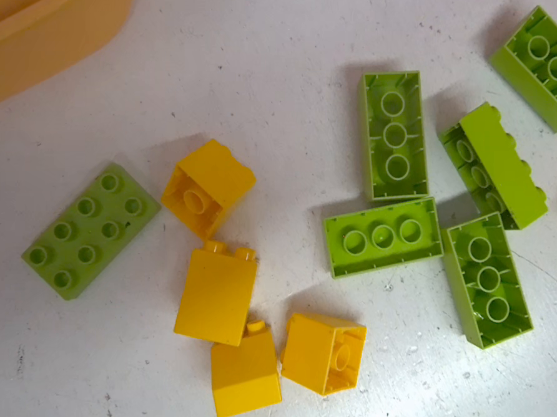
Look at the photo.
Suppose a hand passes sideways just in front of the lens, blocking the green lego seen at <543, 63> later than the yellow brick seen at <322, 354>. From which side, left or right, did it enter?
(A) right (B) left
(B)
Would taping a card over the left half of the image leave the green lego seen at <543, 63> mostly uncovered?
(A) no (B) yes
(B)
